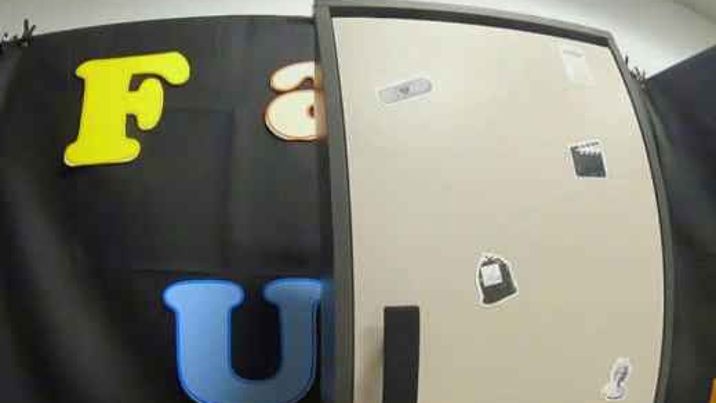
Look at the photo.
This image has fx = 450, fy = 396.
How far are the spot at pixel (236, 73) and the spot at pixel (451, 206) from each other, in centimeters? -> Close to 77.8 cm.
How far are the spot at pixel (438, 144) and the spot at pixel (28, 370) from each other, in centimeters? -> Close to 94.4 cm.
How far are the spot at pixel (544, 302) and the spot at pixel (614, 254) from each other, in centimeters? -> Close to 12.6 cm.
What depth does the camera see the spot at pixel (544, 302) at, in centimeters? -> Roughly 42.5 cm.
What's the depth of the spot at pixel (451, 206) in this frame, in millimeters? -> I'd estimate 429 mm.
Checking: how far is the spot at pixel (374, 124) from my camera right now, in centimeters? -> Close to 44.1 cm.
